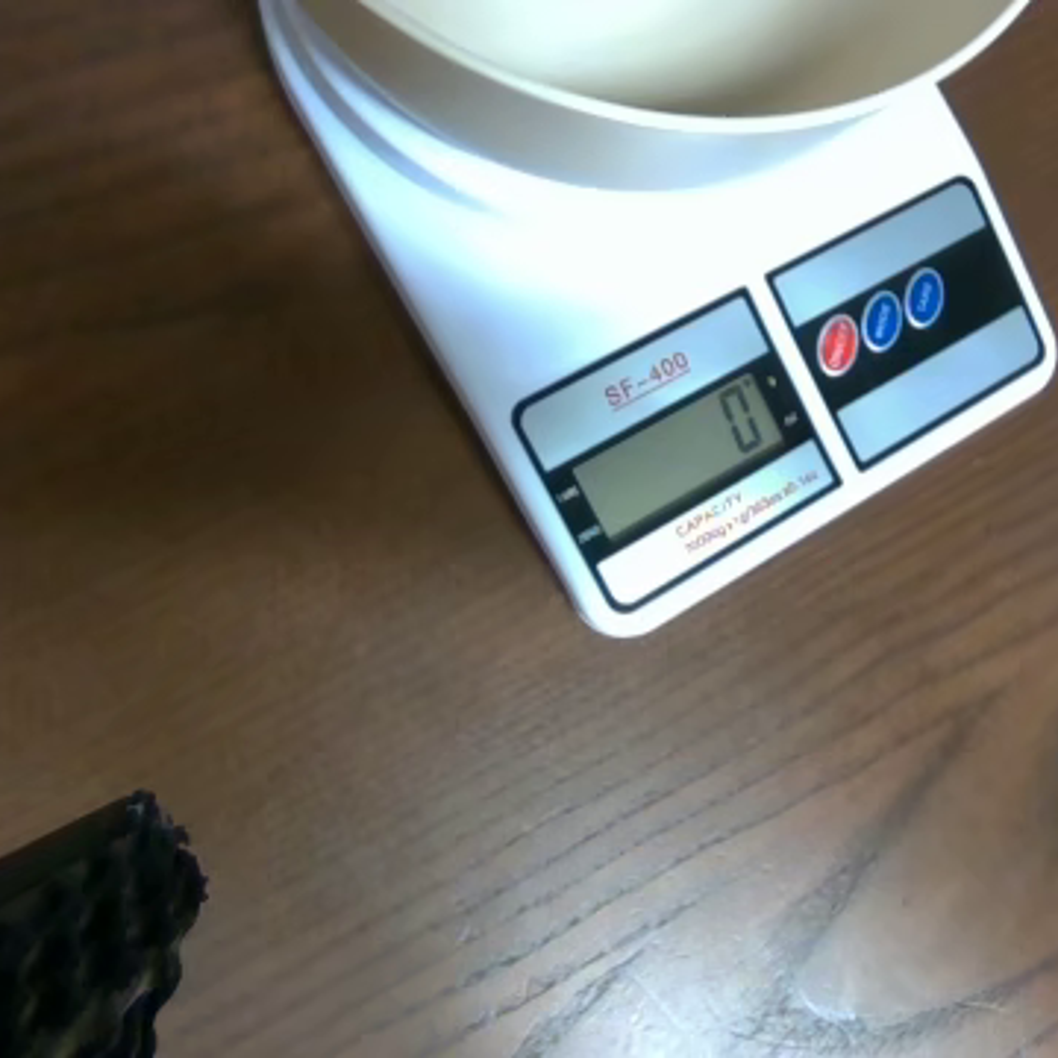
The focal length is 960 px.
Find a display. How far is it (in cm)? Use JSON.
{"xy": [718, 430], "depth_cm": 23.1}
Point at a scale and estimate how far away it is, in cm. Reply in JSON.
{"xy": [724, 348], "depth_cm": 23.2}
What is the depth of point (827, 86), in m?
0.205
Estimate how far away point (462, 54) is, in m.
0.137
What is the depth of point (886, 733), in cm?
25.2
